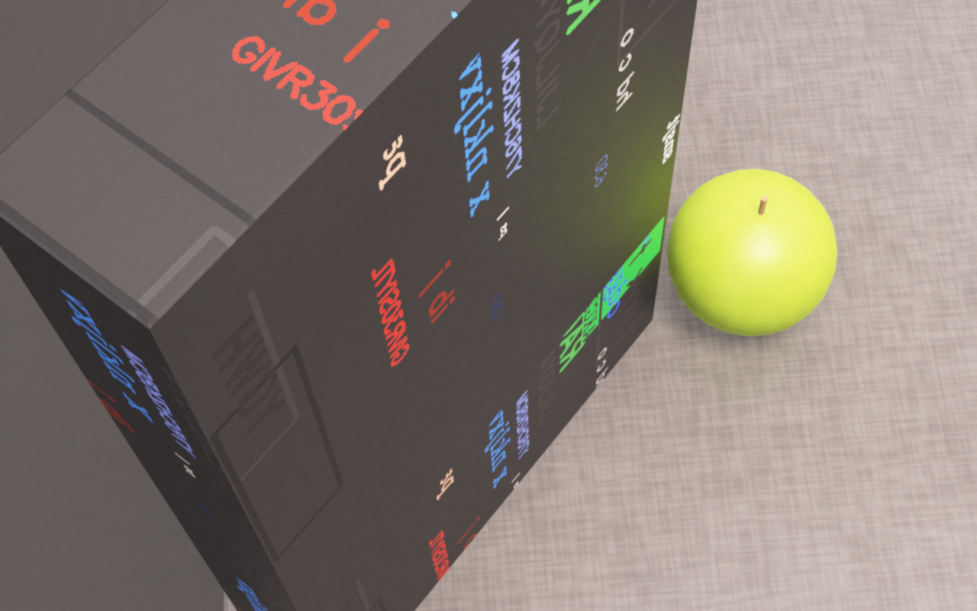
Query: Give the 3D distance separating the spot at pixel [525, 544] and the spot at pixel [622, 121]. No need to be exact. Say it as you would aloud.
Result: One hundred ninety-seven millimetres
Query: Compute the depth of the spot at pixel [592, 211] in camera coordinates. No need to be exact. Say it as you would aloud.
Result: Four hundred sixty millimetres
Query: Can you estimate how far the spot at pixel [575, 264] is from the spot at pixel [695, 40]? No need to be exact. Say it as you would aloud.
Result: Two hundred thirty-five millimetres
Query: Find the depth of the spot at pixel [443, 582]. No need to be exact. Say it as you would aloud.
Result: Five hundred sixty millimetres
